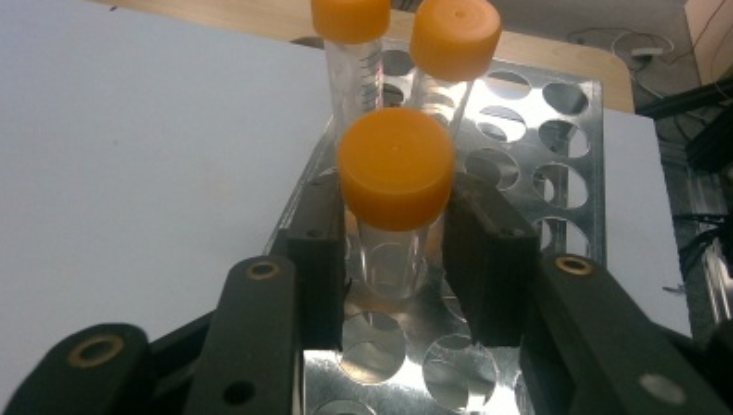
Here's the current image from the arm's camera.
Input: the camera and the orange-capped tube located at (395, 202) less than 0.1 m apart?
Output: Yes
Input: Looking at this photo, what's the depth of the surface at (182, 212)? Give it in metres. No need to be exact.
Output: That's 0.21 m.
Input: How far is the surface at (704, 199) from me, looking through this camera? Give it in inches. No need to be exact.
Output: Looks like 44 in.
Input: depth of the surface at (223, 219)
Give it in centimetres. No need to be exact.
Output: The depth is 21 cm.
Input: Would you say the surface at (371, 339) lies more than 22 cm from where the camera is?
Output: No
